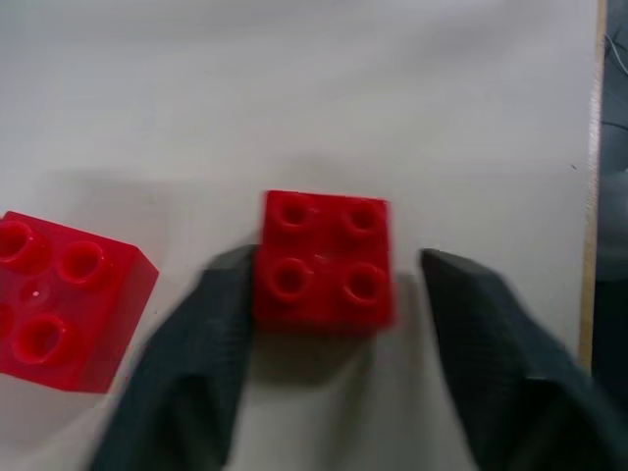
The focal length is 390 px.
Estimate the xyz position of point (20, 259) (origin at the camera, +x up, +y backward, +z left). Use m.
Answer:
(-0.005, -0.083, 0.064)

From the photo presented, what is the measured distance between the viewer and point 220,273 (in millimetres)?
82

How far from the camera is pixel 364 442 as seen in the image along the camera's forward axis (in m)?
0.088

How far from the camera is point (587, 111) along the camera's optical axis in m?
0.130

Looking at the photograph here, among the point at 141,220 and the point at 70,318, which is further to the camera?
the point at 141,220

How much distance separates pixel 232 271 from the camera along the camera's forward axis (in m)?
0.082

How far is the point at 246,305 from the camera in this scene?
8.4cm

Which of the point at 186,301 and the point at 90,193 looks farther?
the point at 90,193

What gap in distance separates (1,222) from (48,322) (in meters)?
0.027

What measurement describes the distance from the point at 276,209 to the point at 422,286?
43 mm

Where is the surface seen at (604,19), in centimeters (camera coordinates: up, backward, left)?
(8.7, -15.2, -11.5)

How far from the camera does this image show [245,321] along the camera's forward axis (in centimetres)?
8.5

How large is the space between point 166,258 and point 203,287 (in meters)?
0.032

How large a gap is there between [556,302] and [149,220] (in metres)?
0.114

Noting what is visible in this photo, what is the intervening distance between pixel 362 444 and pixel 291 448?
1.6 cm

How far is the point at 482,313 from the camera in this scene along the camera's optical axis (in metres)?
0.072

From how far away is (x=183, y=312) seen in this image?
0.072 m

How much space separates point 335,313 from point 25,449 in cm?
7.5

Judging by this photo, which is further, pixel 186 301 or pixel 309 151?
pixel 309 151

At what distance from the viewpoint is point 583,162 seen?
12.2 cm

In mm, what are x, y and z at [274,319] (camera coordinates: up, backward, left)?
(-18, -86, 9)
